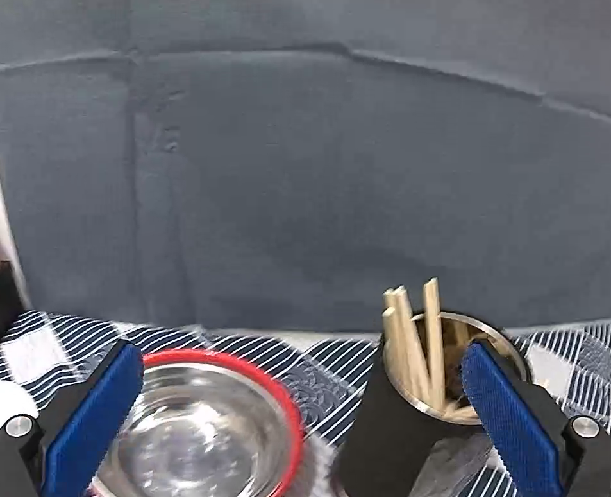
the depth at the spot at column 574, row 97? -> Somewhere near 12.9 inches.
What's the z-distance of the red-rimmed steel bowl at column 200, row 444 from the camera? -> It's roughly 11.9 inches from the lens.
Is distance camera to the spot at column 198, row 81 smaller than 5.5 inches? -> nope
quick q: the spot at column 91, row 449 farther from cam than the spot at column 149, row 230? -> nope
